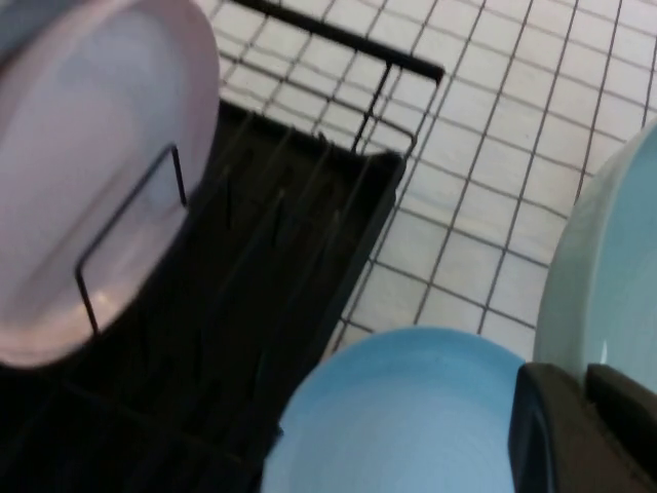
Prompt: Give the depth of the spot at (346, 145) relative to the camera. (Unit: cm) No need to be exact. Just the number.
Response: 47

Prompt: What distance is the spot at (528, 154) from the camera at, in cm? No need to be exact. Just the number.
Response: 50

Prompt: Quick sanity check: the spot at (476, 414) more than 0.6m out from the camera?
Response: nope

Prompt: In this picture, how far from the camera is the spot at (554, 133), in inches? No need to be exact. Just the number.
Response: 20

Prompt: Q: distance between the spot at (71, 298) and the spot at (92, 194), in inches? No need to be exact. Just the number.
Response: 2

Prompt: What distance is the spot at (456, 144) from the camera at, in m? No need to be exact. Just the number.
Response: 0.49

